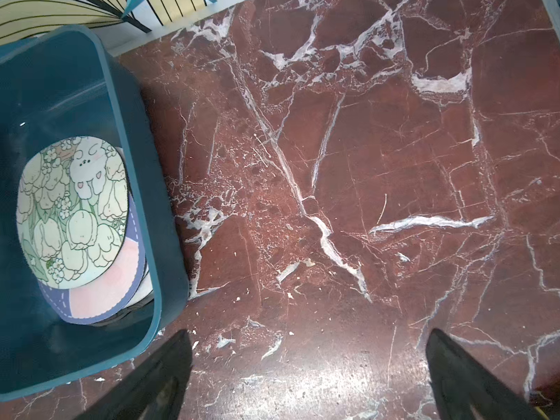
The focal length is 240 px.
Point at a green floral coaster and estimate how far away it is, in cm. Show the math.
Pixel: (73, 188)
Edge pixels: (72, 137), (72, 287)
Size in pixels = 287 − 137 = 150 px
True size ≈ 17.8 cm
Distance from the camera = focal length × true size ÷ size in pixels = 240 × 17.8 ÷ 150 = 28.5 cm
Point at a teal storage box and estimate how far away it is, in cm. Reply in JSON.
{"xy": [57, 91], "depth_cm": 32.4}
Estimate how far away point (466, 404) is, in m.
0.075
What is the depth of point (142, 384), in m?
0.069
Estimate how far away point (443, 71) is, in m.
0.275
